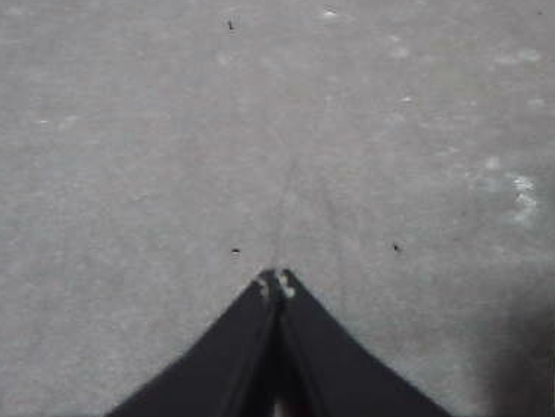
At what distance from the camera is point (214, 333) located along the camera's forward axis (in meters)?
0.103

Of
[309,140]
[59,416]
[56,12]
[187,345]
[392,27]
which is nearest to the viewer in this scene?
[59,416]

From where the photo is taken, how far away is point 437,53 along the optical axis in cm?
45.3

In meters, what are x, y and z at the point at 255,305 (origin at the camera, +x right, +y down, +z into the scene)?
(-0.004, 0.016, 0.114)

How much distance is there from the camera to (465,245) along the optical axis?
30.9 cm

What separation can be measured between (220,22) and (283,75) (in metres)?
0.098

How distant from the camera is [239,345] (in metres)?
0.100

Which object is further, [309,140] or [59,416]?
[309,140]

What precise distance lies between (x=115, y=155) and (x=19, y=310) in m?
0.112

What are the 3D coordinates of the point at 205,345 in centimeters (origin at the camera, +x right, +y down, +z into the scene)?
(-1.1, 2.0, 10.0)

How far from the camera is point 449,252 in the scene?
0.305 meters

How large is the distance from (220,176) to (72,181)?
0.077 meters

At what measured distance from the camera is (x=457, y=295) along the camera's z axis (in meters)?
0.286

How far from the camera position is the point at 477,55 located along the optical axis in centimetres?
45.0

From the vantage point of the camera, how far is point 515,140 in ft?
1.217

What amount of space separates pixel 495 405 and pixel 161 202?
0.589 feet

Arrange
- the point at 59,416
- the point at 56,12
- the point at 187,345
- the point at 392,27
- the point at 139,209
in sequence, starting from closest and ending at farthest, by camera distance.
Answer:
the point at 59,416 < the point at 187,345 < the point at 139,209 < the point at 392,27 < the point at 56,12

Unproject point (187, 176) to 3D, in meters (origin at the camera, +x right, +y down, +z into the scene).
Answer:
(-0.048, -0.017, 0.353)

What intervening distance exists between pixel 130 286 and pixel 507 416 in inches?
6.23

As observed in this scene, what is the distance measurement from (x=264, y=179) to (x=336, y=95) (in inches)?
3.75

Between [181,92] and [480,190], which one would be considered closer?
[480,190]

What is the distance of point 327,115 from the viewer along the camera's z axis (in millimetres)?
396

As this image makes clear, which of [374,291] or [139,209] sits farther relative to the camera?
[139,209]
